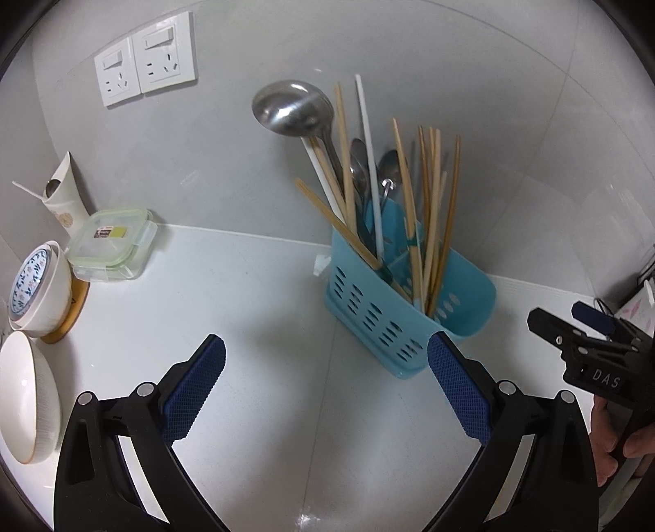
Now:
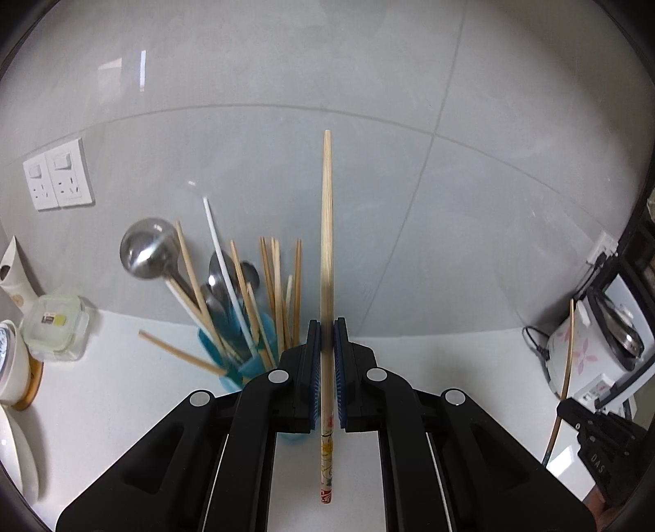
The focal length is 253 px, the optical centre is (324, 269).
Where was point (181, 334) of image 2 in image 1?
[273, 248]
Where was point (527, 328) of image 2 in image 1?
[597, 300]
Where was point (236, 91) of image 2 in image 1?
out of view
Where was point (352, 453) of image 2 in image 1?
hidden
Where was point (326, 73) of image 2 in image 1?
out of view
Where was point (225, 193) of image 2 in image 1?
[382, 75]
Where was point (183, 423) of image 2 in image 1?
on the gripper
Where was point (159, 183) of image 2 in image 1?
[299, 56]
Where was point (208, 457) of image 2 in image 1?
on the gripper
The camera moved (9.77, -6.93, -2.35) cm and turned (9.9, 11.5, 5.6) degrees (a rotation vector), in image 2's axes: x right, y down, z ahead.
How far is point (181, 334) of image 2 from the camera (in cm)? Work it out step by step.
Match in image 1: (273, 248)
Lens distortion: too large to triangulate
Depth by eye ≈ 37.3 cm
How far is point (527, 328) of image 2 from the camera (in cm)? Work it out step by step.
Match in image 1: (597, 300)
Lens distortion: too large to triangulate
Depth by eye ≈ 48.3 cm
